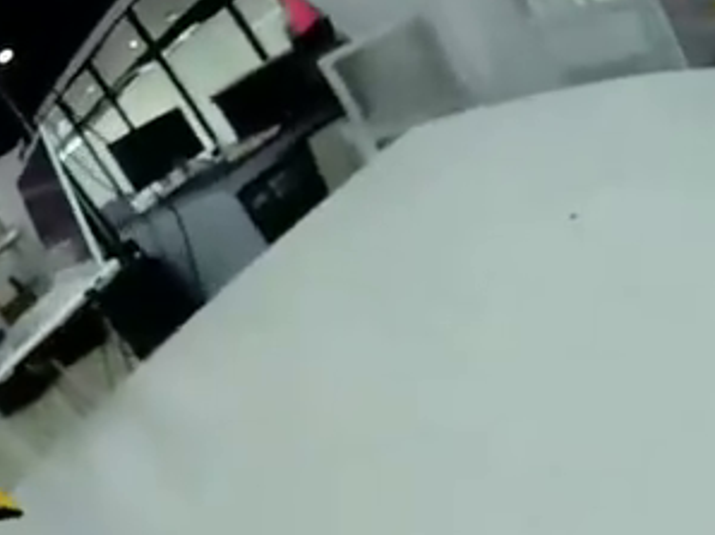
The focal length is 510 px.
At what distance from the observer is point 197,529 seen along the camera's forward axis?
30.0 cm

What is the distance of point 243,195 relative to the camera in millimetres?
2139

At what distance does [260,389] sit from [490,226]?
0.294 m

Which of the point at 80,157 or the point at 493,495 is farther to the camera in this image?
the point at 80,157

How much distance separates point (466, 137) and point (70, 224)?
0.691m

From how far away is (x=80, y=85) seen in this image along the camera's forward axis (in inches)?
164.93

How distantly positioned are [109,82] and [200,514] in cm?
471.1

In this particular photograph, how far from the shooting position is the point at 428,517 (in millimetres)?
248

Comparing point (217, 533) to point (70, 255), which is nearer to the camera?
point (217, 533)

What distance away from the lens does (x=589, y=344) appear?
31.7 cm

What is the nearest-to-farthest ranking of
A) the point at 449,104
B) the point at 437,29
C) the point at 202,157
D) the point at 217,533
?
1. the point at 217,533
2. the point at 449,104
3. the point at 437,29
4. the point at 202,157

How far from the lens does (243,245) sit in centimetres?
221.4

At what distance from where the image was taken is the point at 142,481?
0.376 meters

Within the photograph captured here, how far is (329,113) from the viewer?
232.2cm

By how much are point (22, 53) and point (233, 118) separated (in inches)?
75.77

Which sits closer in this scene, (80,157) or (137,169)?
(137,169)

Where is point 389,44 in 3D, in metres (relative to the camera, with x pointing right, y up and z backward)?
(0.150, 0.777, -1.660)

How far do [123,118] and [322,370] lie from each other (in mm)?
4618

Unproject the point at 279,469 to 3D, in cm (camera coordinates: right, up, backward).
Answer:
(-5.1, -14.0, -33.0)

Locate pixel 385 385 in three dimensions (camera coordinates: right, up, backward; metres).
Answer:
(0.022, -0.086, -0.370)

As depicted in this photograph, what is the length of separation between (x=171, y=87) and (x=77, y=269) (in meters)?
3.648

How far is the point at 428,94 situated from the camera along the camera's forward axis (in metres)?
1.783

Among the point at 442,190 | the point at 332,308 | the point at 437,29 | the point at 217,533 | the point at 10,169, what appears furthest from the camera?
the point at 10,169
